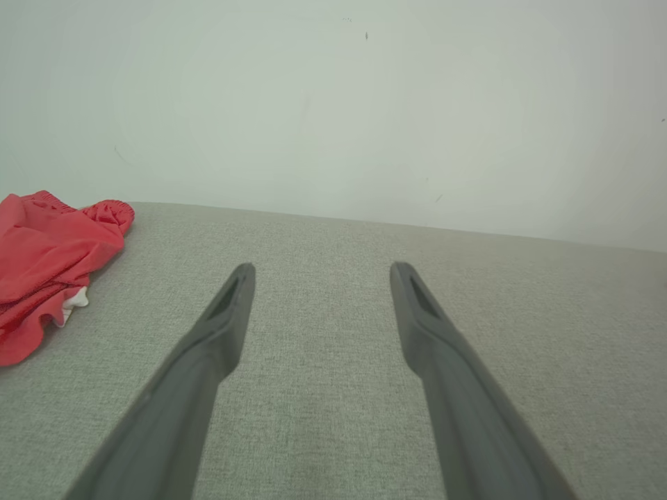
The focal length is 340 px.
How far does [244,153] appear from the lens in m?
0.575

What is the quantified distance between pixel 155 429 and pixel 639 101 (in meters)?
0.842

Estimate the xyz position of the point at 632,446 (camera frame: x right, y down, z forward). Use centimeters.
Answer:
(19.8, 13.0, 21.0)

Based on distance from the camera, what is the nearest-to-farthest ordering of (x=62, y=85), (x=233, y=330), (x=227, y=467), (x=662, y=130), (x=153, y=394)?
(x=153, y=394)
(x=233, y=330)
(x=227, y=467)
(x=62, y=85)
(x=662, y=130)

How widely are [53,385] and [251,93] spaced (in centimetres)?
48.8

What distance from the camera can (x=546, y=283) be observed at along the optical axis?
369 millimetres

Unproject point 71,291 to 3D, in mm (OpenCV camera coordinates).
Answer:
(-200, 31, 239)

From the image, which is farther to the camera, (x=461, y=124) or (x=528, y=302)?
(x=461, y=124)

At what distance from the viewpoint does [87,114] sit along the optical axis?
1.722ft

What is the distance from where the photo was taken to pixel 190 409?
6.2 cm

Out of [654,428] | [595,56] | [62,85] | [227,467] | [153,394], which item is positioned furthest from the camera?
[595,56]

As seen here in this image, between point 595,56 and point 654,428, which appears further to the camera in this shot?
point 595,56

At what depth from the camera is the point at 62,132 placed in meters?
0.531

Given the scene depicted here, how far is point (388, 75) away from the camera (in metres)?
0.546

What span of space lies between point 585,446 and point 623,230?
694 millimetres

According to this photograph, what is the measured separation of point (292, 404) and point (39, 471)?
136 millimetres

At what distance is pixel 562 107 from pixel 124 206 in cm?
70.1

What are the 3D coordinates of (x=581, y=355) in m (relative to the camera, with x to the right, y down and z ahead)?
(0.205, 0.088, 0.272)

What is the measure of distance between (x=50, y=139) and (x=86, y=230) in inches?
14.24

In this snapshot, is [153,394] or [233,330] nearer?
[153,394]

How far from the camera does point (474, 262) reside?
393 mm

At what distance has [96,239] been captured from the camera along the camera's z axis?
0.303m

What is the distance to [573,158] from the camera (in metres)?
0.630
